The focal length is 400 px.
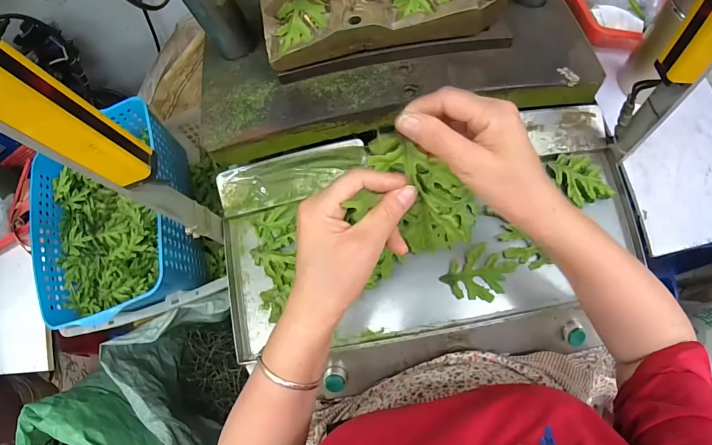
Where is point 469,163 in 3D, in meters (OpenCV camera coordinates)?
(0.070, -0.038, 0.245)

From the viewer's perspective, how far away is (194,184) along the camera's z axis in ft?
2.585

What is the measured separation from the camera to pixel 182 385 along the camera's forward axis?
794 millimetres

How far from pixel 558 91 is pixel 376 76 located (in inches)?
8.10

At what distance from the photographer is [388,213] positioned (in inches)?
10.74

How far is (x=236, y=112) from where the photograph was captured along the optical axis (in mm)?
438

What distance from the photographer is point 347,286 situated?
0.262m

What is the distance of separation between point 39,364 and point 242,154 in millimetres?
656

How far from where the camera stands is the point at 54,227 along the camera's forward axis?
2.017ft

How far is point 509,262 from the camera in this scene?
0.448 meters

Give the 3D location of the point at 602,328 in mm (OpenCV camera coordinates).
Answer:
(210, 82, 287)

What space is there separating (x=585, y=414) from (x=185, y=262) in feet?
1.973

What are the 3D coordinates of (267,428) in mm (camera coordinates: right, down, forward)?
(-72, 164, 288)

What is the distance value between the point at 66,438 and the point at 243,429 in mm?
543

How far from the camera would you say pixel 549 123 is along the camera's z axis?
46.2 centimetres

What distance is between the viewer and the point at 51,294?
55.9 cm

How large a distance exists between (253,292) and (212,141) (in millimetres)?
193

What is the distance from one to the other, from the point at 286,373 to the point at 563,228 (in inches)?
8.94
